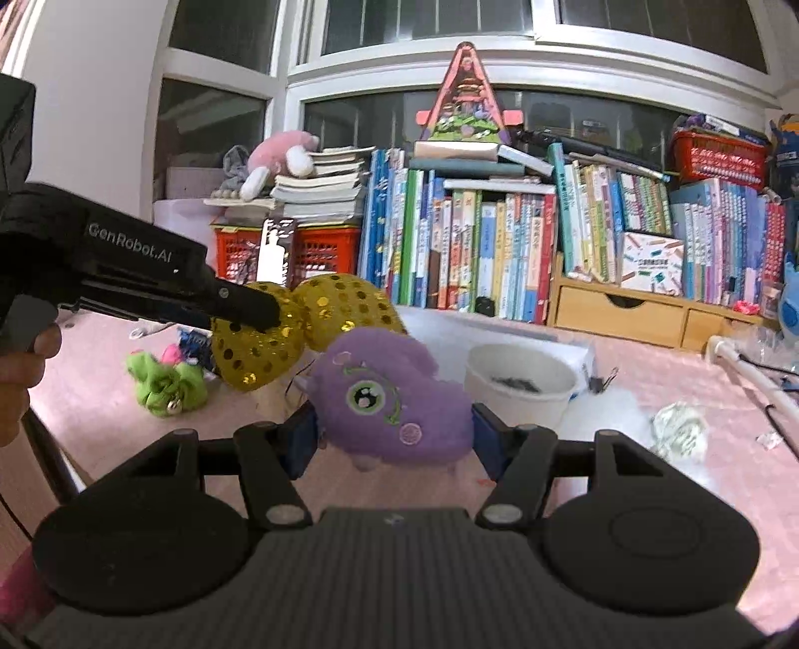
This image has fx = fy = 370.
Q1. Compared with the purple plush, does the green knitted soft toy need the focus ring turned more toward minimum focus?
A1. no

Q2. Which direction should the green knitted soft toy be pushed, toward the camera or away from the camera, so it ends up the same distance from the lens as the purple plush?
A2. toward the camera

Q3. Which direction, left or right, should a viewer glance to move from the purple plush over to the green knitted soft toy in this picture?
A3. left

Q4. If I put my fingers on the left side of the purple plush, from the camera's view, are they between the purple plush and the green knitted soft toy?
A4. yes

